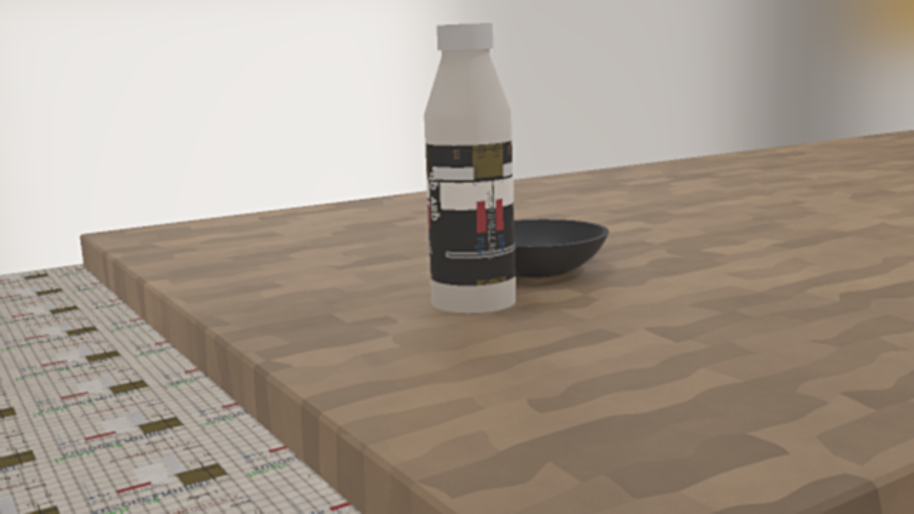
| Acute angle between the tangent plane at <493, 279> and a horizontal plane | 89 degrees |
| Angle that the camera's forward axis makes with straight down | 78 degrees |
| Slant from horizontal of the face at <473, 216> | 90 degrees |
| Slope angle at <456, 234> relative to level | 90 degrees |
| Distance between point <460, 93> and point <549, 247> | 0.11 m |
